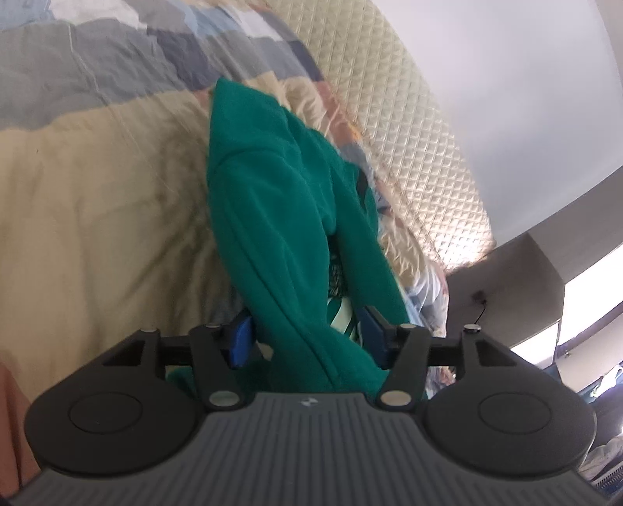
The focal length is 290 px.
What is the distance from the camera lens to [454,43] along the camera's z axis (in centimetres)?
97.6

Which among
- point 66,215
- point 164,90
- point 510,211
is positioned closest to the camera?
point 66,215

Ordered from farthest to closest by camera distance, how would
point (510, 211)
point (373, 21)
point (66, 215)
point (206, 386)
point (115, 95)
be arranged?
point (510, 211), point (373, 21), point (115, 95), point (66, 215), point (206, 386)

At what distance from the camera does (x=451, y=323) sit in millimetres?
1818

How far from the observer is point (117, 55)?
0.27 m

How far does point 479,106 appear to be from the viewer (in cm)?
114.2

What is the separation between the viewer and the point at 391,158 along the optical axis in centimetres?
120.9

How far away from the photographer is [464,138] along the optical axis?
1242 mm

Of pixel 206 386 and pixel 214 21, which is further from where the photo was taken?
pixel 214 21

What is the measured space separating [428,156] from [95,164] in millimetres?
1265

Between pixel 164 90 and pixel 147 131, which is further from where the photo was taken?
pixel 164 90

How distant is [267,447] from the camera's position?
1.78 inches

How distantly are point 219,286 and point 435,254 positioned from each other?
143.3 cm

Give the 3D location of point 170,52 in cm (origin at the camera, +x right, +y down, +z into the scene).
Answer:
(-24.4, -33.4, 38.1)

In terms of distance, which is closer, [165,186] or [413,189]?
[165,186]

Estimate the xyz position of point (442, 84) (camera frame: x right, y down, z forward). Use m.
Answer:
(0.598, -0.741, 1.103)

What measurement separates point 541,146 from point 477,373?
5.864ft

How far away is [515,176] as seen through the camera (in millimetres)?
1326

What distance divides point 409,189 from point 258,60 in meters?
0.91

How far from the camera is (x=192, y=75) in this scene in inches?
16.80

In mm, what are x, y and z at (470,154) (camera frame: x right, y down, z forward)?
(803, -465, 1287)

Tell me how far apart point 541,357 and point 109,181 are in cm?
246.4

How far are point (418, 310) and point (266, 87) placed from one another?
931mm
